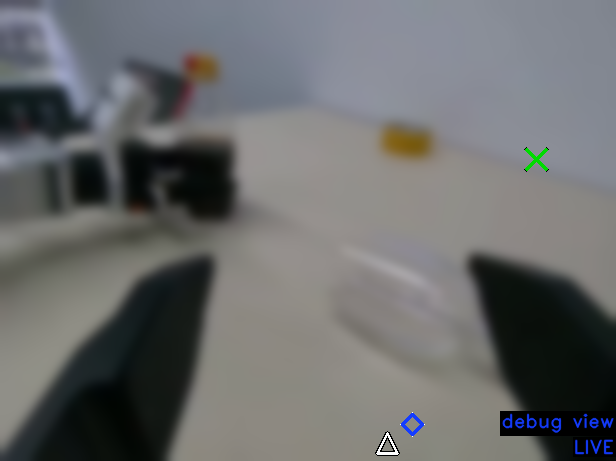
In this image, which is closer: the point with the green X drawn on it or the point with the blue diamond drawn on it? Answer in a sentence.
The nearer to the camera, of the point with the green X drawn on it and the point with the blue diamond drawn on it, is the point with the blue diamond drawn on it.
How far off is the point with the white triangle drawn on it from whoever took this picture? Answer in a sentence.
The camera depth at the point with the white triangle drawn on it is 20.7 cm.
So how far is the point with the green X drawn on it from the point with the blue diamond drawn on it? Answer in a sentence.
Going straight from the point with the green X drawn on it to the point with the blue diamond drawn on it covers 56.4 cm.
